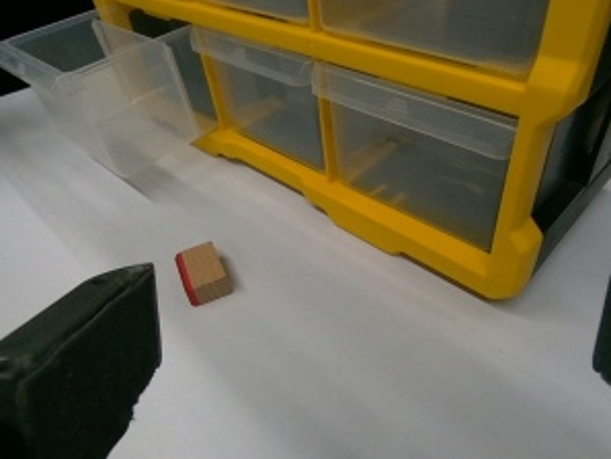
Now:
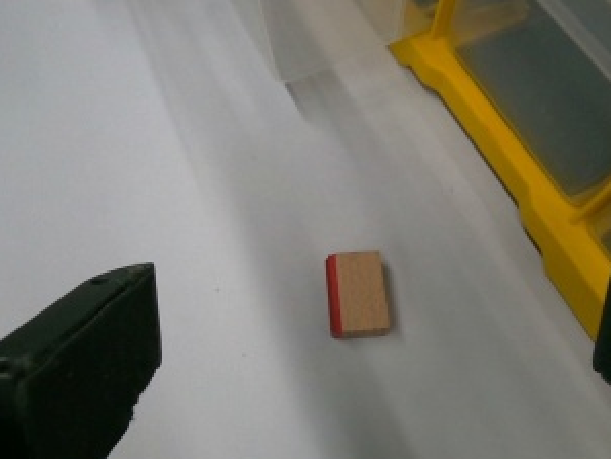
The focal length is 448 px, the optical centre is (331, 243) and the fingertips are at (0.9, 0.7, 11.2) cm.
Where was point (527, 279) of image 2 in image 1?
[327, 233]
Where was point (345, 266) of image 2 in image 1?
[189, 256]
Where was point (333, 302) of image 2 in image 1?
[185, 280]
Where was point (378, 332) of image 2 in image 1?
[225, 290]
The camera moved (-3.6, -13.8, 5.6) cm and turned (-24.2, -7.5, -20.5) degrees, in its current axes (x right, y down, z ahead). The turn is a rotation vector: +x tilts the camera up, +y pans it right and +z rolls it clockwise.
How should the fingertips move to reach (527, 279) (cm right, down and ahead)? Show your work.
Same point in image 1: (327, 233)
Lens distortion: small
Without the rotation = (327, 233) rotated by (24.2, 7.5, 20.5) degrees = (429, 43)
Disparity in y = 43 − 279 = -236 px
Pixels from centre = 43 − 243 = -200 px
Depth = (focal length × move down − pixels from centre × move ahead) / disparity = (448 × (-13.8) − (-200) × 5.6) / (-236) = (-6182.4 − (-1120)) / (-236) = -5062.4 / (-236) = 21.5 cm
Right of the camera = (x − centre x) × depth / focal length = (527 − 331) × 21.5 / 448 = 9.4 cm
Down from the camera = (y − centre y) × depth / focal length = (279 − 243) × 21.5 / 448 = 1.7 cm
From the fingertips = (right, down, depth) − fingertips = (9.4, 1.7, 21.5) − (0.9, 0.7, 11.2) = (8.5, 1.0, 10.3) cm
Would the fingertips close on that exact spot? no
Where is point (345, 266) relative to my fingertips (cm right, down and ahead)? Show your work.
Same point in image 1: (189, 256)
Lens distortion: small
Without the rotation = (189, 256) rotated by (24.2, 7.5, 20.5) degrees = (280, 18)
Disparity in y = 18 − 266 = -248 px
Pixels from centre = 18 − 243 = -225 px
Depth = (focal length × move down − pixels from centre × move ahead) / disparity = (448 × (-13.8) − (-225) × 5.6) / (-248) = (-6182.4 − (-1260)) / (-248) = -4922.4 / (-248) = 19.8 cm
Right of the camera = (x − centre x) × depth / focal length = (345 − 331) × 19.8 / 448 = 0.6 cm
Down from the camera = (y − centre y) × depth / focal length = (266 − 243) × 19.8 / 448 = 1.0 cm
From the fingertips = (right, down, depth) − fingertips = (0.6, 1.0, 19.8) − (0.9, 0.7, 11.2) = (-0.3, 0.3, 8.6) cm
Would the fingertips close on that exact spot? no
